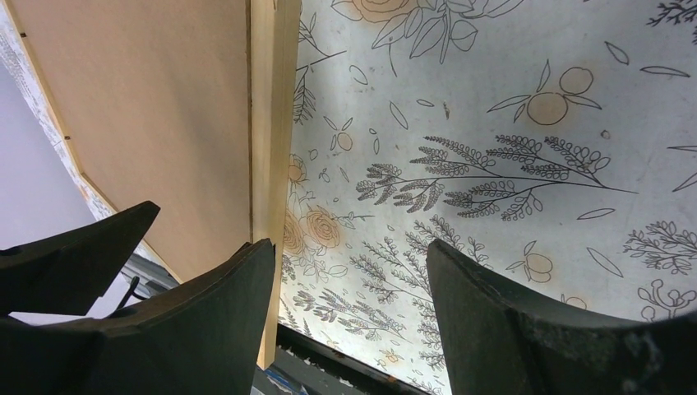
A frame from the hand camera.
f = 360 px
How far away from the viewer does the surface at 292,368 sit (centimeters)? 35.7 cm or so.
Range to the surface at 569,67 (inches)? Close to 4.0 in.
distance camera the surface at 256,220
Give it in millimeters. Somewhere near 235 mm.
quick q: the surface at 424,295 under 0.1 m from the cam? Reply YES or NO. NO
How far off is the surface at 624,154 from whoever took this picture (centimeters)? Close to 10.4 cm.
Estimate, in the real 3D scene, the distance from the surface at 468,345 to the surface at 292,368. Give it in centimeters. Roughly 30.6 cm in a straight line.
